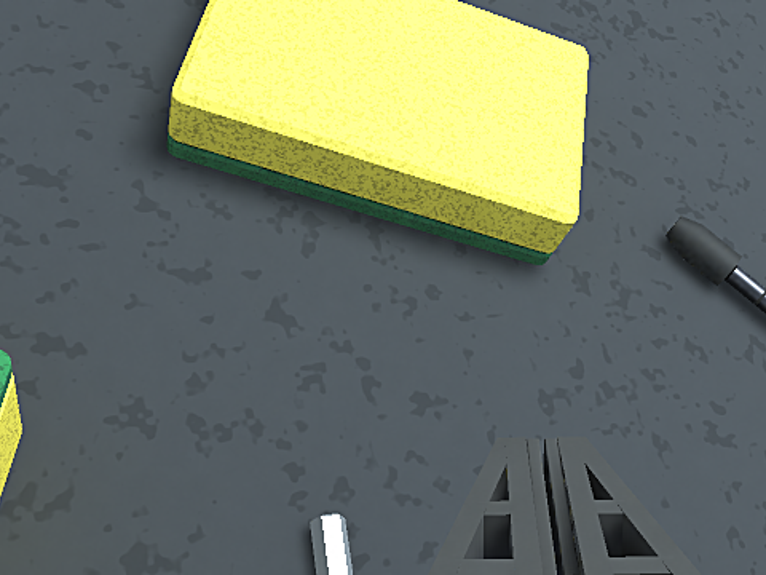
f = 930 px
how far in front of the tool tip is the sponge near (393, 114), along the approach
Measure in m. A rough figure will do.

0.13

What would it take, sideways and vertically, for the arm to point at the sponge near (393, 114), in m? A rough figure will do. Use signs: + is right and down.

-0.03, -0.03

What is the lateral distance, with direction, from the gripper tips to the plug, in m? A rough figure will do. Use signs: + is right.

0.07

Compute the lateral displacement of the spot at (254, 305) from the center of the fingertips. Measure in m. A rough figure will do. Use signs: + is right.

-0.07

